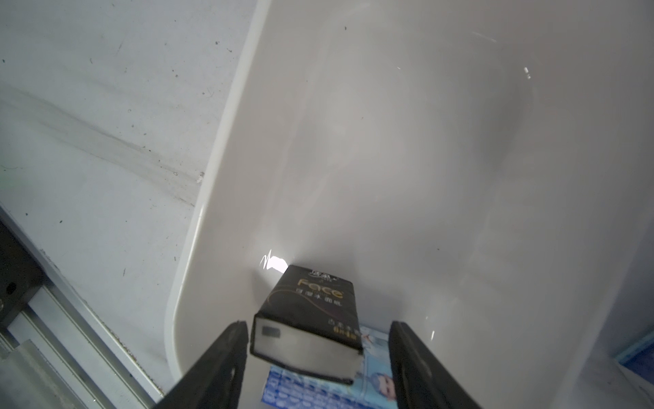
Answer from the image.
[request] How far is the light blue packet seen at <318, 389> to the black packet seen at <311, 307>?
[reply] 37 mm
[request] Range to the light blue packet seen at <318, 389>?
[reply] 109 mm
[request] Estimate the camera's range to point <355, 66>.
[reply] 151 mm
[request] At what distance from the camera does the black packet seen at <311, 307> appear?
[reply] 109 mm
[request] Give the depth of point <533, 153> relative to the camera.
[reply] 144 mm
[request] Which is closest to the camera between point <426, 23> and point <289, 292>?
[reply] point <289, 292>
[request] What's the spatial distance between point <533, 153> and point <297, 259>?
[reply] 166 mm
